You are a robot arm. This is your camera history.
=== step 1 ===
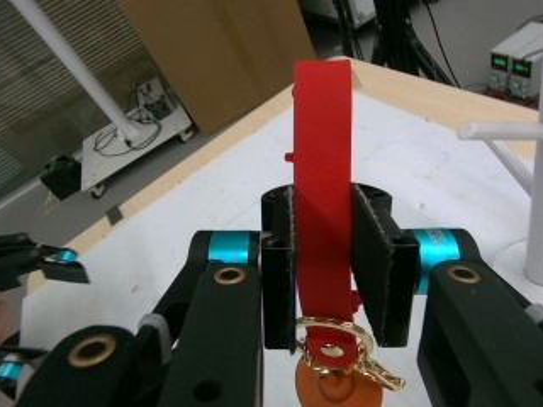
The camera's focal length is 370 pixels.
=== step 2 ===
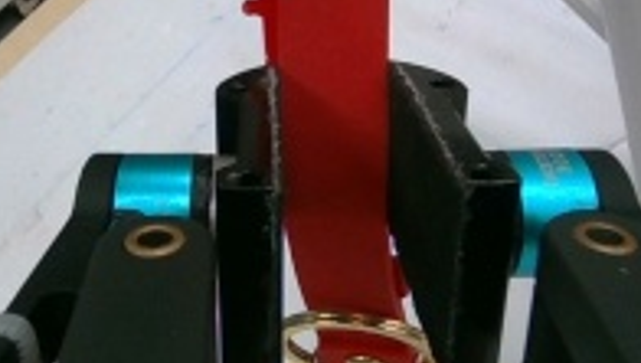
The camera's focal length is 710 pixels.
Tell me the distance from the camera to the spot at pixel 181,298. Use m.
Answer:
The spot at pixel 181,298 sits about 0.06 m away.
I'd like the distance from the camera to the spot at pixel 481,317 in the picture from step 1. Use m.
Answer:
Depth: 0.06 m.
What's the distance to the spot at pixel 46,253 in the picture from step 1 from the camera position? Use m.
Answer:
Roughly 0.33 m from the viewpoint.
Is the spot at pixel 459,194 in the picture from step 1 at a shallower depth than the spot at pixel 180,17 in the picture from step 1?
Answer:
yes
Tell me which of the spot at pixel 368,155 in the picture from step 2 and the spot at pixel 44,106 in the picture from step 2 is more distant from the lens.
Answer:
The spot at pixel 44,106 in the picture from step 2 is farther.
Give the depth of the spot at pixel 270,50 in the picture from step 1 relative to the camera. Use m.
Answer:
The camera is 1.77 m from the spot at pixel 270,50 in the picture from step 1.
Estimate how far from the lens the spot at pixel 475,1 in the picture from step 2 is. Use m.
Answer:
Maybe 0.32 m.
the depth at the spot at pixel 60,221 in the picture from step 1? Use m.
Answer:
Roughly 1.88 m.
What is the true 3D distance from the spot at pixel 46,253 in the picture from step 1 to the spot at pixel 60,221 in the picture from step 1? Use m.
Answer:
It comes to 1.77 m.
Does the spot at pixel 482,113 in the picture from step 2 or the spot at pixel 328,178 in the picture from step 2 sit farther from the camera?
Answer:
The spot at pixel 482,113 in the picture from step 2, I'd say.
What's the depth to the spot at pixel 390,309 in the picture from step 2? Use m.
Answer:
0.12 m from the camera.
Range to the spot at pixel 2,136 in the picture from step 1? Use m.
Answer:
2.20 m or so.
